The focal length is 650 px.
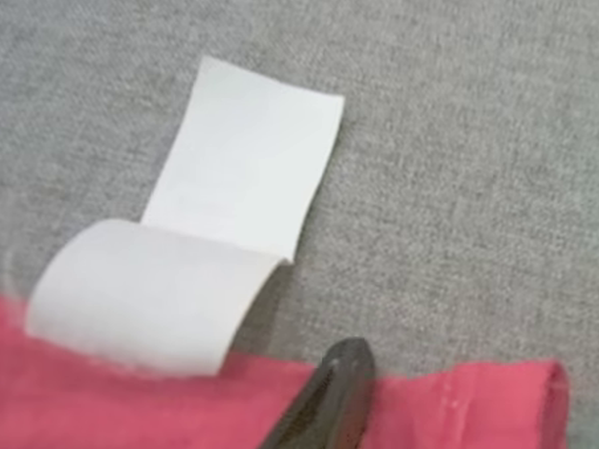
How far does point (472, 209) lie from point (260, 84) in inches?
1.85

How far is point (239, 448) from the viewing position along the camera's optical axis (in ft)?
0.31

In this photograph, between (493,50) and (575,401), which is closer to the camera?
(575,401)

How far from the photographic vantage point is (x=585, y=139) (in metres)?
0.12

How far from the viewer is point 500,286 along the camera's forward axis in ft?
0.34

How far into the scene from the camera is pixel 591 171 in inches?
4.50

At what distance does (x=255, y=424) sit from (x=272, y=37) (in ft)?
0.26

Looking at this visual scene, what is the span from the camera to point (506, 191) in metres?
0.11

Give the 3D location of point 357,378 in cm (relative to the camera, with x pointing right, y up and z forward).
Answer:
(0.8, -2.2, 9.4)

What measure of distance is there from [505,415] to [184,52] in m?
0.09

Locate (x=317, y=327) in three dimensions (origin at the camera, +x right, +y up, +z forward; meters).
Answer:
(0.003, -0.016, 0.106)

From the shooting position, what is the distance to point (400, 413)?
0.308 ft

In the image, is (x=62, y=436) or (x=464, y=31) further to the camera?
(x=464, y=31)

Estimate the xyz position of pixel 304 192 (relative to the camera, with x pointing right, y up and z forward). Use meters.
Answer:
(0.001, 0.005, 0.118)

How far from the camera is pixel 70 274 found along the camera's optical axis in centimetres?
10.4

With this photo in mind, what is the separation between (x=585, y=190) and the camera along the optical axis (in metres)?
0.11

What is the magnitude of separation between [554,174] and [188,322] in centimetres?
6.7

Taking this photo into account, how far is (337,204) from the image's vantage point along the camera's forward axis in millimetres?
117

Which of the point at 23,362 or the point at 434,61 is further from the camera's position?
the point at 434,61

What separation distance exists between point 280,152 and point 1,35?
6.2 centimetres

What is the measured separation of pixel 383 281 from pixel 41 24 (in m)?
0.09
